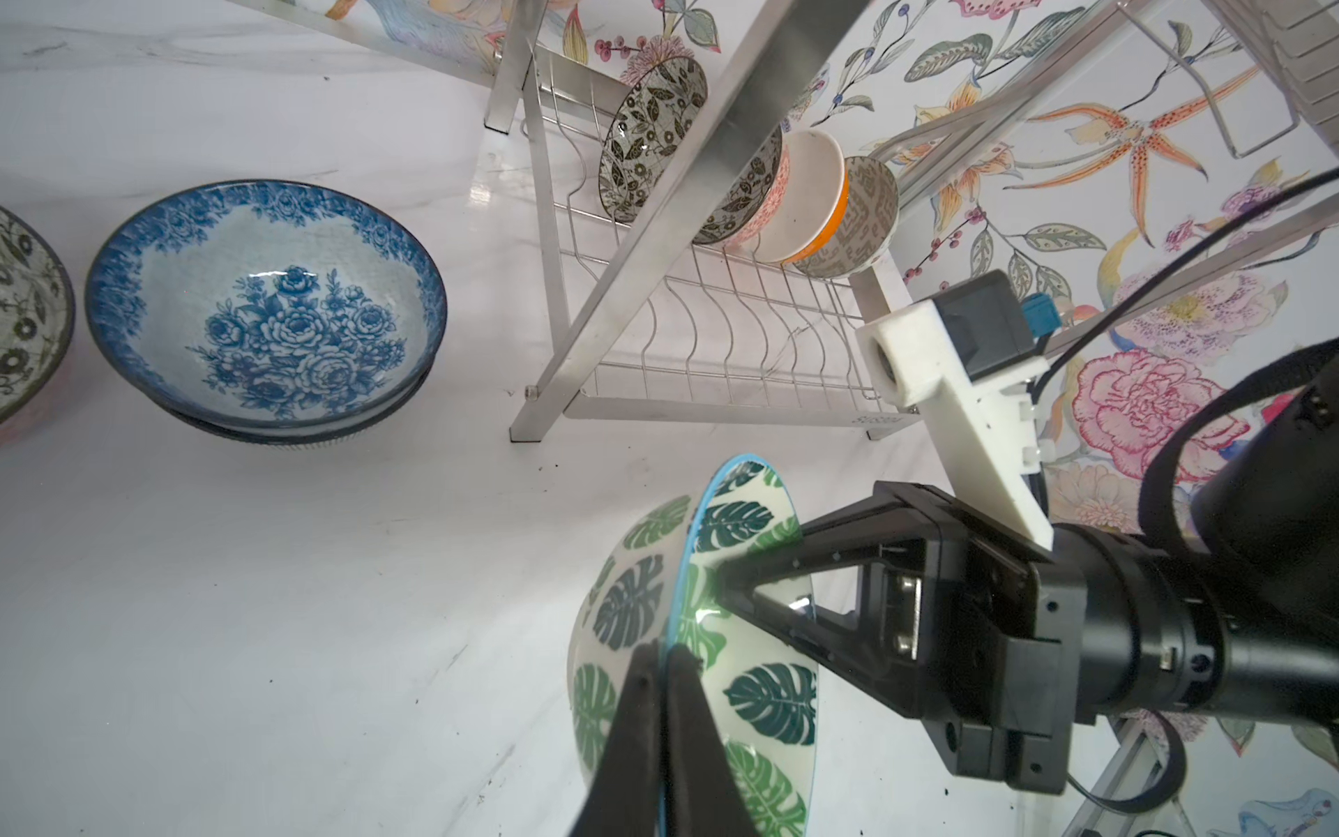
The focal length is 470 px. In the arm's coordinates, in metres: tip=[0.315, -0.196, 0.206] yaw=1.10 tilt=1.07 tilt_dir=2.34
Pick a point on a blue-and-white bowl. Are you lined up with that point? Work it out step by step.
Blue-and-white bowl: at (269, 312)
Going straight down, the gripper lands at: (607, 676)
Offset right in the picture ~ -0.129 m
Offset up in the picture ~ 0.148 m
Picture right, in the arm's axes = (cos(yaw), sin(yaw)) = (cos(1.10), sin(1.10)) = (0.454, 0.891)
Picture up, in the arm's axes = (-sin(yaw), cos(yaw)) = (-0.891, 0.454)
Move = offset right * picture right + offset up * picture up = -0.129 * (0.454, 0.891) + 0.148 * (-0.891, 0.454) = (-0.190, -0.048) m
Goal = tip + move = (0.315, -0.196) + (-0.190, -0.048) = (0.125, -0.244) m
Length of the move = sqrt((-0.190)**2 + (-0.048)**2) = 0.196 m
Lined up (within 0.02 m)? 0.196 >= 0.02, so no
